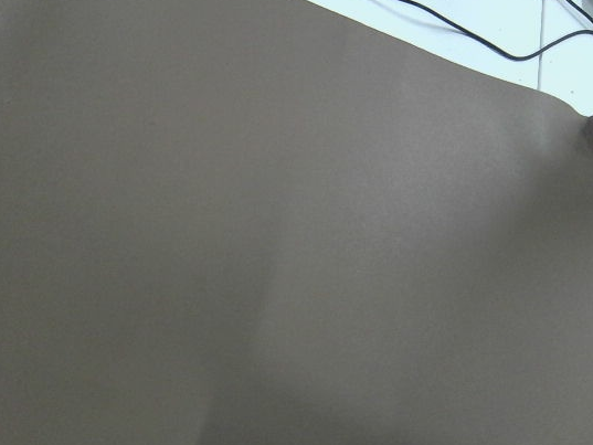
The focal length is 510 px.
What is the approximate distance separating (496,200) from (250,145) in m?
0.139

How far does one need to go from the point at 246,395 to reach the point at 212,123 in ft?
0.432

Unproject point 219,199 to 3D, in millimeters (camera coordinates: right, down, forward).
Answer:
(-37, -11, 242)

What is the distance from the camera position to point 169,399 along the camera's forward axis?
203 millimetres

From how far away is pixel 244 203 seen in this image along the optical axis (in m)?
0.245

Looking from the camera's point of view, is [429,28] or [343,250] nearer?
[343,250]

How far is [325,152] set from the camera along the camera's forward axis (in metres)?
0.269

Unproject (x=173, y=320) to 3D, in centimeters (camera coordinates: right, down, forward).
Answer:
(-5.2, 4.2, 21.6)

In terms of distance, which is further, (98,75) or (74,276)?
(98,75)

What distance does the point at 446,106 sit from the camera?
0.998 ft

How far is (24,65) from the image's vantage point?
24.1cm

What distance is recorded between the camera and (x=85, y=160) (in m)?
0.231

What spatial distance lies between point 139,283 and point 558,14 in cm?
53.0

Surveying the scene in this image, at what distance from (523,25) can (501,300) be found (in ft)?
1.218

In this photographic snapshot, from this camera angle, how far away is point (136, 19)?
0.268m

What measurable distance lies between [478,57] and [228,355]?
1.298 ft

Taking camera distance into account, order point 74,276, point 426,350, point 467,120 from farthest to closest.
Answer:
point 467,120, point 426,350, point 74,276

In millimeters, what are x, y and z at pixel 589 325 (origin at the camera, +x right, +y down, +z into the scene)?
(153, 54, 273)

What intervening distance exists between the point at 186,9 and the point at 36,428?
0.217 metres

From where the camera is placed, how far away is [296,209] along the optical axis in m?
0.252

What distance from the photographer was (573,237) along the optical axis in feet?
0.960

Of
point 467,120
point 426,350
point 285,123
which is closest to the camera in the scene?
point 426,350

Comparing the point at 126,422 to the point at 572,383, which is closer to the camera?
the point at 126,422
